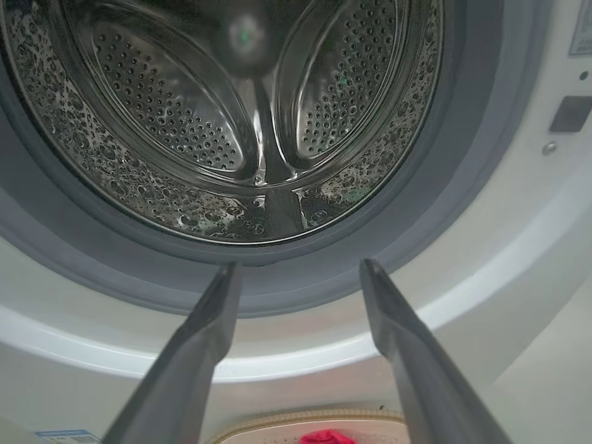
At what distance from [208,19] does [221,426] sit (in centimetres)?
53.0

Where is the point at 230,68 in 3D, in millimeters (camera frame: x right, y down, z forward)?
(-94, -223, 447)

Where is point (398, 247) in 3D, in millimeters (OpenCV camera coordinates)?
(82, 21, 239)

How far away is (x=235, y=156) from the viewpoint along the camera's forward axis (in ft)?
1.751

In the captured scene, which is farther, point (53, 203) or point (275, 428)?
point (275, 428)

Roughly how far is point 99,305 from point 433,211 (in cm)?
26.7

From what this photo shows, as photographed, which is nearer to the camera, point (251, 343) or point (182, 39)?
point (251, 343)

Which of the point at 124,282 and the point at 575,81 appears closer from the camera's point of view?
the point at 575,81

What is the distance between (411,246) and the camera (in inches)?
9.43

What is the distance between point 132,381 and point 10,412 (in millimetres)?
161

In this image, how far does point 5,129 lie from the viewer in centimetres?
17.3

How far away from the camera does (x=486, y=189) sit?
0.211 metres

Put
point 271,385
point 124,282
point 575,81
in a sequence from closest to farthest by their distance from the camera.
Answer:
point 575,81, point 124,282, point 271,385

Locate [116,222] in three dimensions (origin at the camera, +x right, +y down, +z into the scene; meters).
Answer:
(-0.148, 0.001, 0.247)

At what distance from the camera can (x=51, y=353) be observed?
238mm

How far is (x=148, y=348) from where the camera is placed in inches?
10.83

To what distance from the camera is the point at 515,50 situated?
150 millimetres

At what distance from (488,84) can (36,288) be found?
0.324 m

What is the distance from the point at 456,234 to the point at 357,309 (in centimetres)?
10.4

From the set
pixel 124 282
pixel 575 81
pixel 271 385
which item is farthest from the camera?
pixel 271 385

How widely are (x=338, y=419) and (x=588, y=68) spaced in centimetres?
37.4

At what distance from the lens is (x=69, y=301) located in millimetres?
225

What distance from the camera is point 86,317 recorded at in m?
0.239
